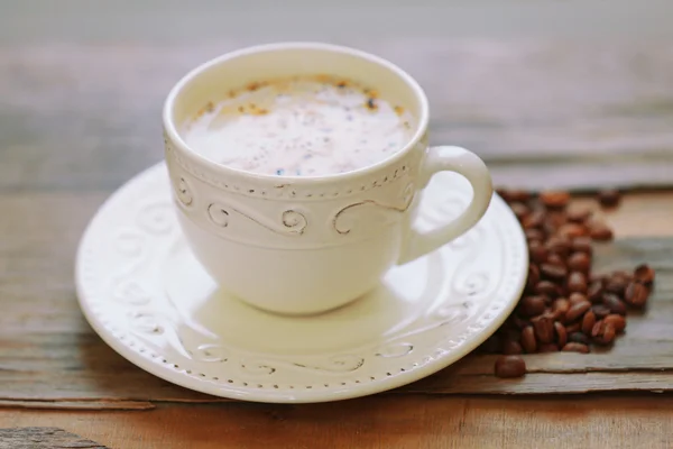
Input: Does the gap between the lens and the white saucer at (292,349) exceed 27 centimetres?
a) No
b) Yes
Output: b
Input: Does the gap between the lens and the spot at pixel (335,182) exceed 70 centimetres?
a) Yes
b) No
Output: b
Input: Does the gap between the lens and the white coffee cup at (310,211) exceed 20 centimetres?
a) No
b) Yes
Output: b
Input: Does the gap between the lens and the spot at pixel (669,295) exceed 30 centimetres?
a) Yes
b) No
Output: a
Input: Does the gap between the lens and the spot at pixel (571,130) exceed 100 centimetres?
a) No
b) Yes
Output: a
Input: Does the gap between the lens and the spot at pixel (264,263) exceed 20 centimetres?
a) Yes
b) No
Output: a
